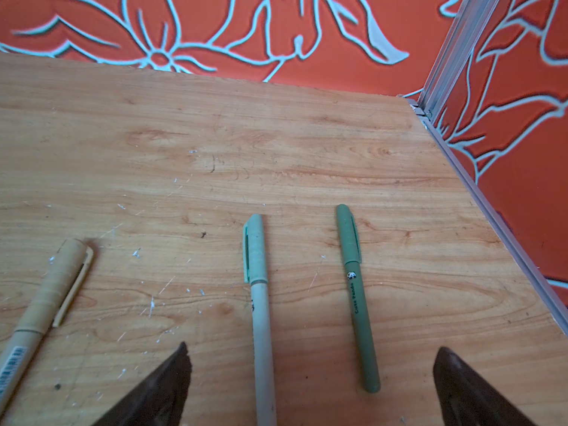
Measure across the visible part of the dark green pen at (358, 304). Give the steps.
Actual size ≈ 13.8 cm
Opposite edges: (343, 204), (372, 392)
Apparent size = √((372 - 343)² + (392 - 204)²) = 190 px
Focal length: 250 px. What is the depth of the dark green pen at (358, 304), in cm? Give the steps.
Depth = focal length · actual size / apparent size = 250 · 13.8 / 190 = 18.2 cm
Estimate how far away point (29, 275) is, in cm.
16.5
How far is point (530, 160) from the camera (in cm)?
31.1
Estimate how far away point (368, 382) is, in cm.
15.3
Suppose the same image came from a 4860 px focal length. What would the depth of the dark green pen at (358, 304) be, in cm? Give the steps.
Depth = focal length · actual size / apparent size = 4860 · 13.8 / 190 = 353.0 cm
